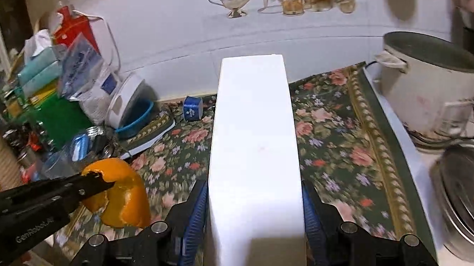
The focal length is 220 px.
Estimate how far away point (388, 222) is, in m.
0.266
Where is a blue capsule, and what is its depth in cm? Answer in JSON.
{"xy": [192, 108], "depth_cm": 57.0}
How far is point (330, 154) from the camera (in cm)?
40.6
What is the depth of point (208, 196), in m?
0.109
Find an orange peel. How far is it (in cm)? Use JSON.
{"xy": [125, 197], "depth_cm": 13.6}
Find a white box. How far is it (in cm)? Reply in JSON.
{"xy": [254, 160], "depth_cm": 11.6}
